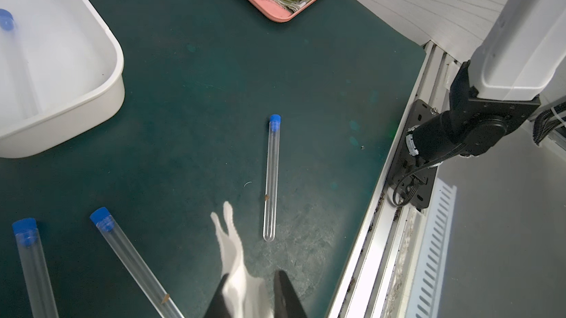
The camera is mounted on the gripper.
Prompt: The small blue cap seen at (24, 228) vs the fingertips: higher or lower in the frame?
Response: Higher.

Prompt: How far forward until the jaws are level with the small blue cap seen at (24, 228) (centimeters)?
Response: About 9.7 cm.

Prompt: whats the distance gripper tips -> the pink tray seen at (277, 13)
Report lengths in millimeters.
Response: About 435 mm.

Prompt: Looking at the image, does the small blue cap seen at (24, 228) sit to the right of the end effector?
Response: Nope.

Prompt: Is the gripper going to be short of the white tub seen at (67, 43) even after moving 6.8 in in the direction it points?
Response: Yep.

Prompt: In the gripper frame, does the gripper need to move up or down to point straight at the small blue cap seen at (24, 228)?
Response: Down.

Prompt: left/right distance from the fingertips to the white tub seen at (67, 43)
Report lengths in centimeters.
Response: Left: 23.8 cm.

